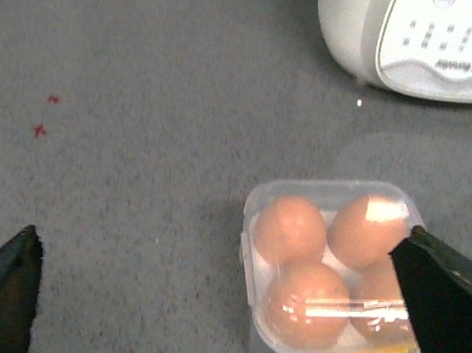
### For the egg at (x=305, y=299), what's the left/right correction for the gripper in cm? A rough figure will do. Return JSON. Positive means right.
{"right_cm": 5}

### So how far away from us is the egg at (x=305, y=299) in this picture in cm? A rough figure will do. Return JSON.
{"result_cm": 23}

